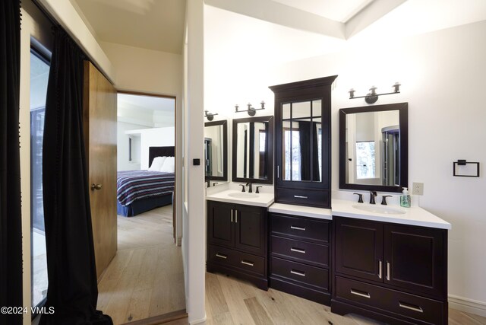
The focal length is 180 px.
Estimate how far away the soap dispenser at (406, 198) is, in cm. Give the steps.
Opposite edges: (405, 187), (405, 207)
True size ~ 19.7 cm
Apparent size = 207 - 187 = 20 px
Depth = focal length * true size / apparent size = 180 * 19.7 / 20 = 177.3 cm
